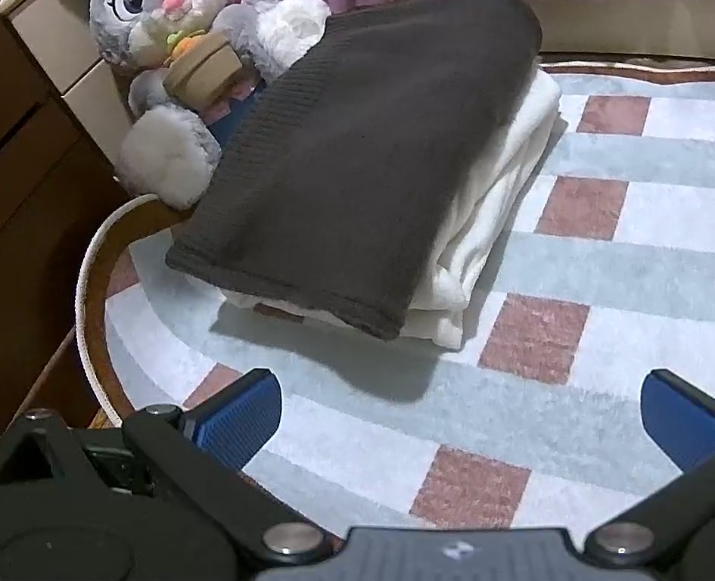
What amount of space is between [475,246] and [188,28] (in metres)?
0.450

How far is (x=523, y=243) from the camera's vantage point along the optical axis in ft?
1.520

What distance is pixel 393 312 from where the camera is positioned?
1.200 ft

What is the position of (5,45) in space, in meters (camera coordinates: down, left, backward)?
(-0.215, 0.344, -0.421)

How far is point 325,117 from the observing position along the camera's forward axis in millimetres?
459

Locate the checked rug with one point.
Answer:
(676, 230)

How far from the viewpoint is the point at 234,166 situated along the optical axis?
1.601 feet

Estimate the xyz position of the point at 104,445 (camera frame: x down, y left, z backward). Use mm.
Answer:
(28, 46, -92)

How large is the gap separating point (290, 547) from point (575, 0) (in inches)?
25.02

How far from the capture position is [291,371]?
483mm

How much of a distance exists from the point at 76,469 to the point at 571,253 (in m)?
0.422

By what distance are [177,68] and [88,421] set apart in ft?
1.320

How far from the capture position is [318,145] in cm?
42.4

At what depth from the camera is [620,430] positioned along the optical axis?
33.0cm

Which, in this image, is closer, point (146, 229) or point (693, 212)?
point (693, 212)

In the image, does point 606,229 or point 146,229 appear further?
point 146,229

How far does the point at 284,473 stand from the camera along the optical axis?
42.3 centimetres

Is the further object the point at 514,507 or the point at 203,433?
the point at 514,507
